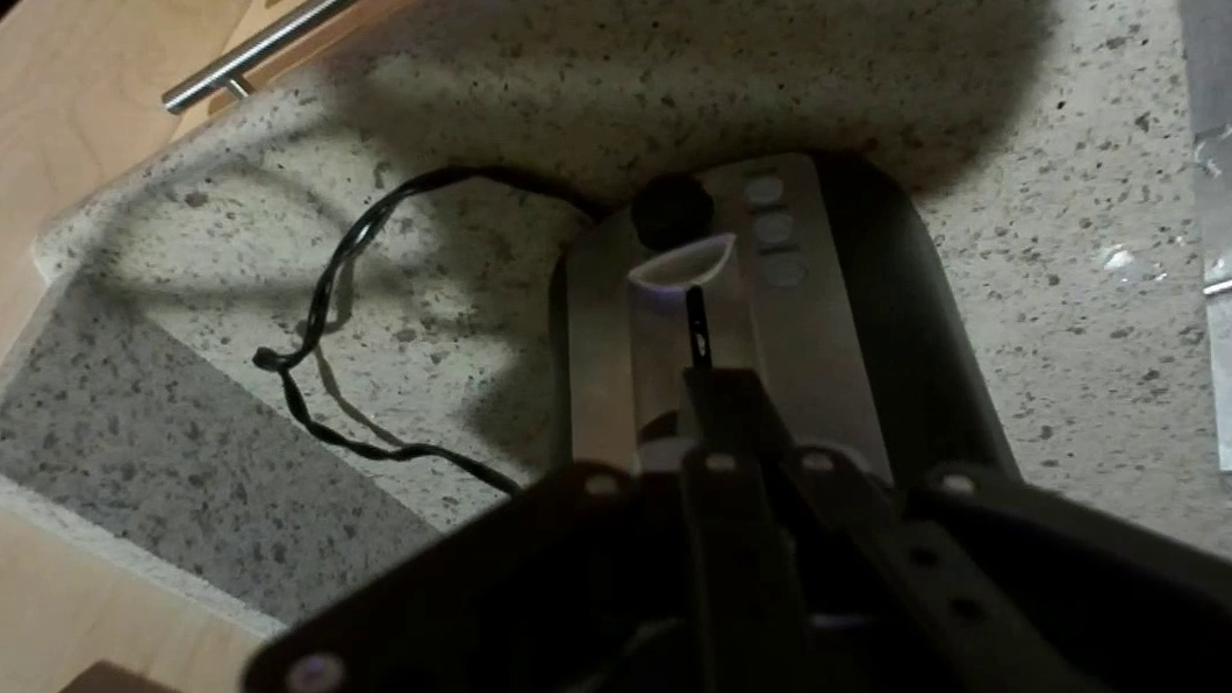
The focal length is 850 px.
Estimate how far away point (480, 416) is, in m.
0.46
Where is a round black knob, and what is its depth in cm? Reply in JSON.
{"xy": [673, 212], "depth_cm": 29.7}
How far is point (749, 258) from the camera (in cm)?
28.1
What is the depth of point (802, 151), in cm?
30.7
